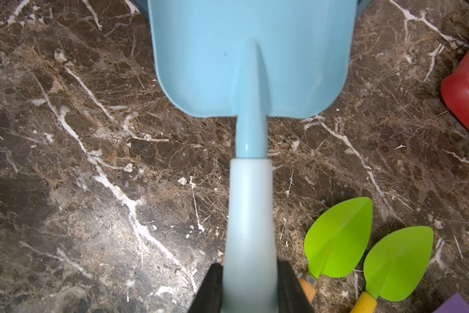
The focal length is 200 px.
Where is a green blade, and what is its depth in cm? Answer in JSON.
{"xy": [338, 236], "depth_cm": 25.2}
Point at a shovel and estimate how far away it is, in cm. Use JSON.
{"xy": [252, 42], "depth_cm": 8.9}
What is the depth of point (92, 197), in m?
0.228
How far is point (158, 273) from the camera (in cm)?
22.8
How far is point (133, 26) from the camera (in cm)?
25.5
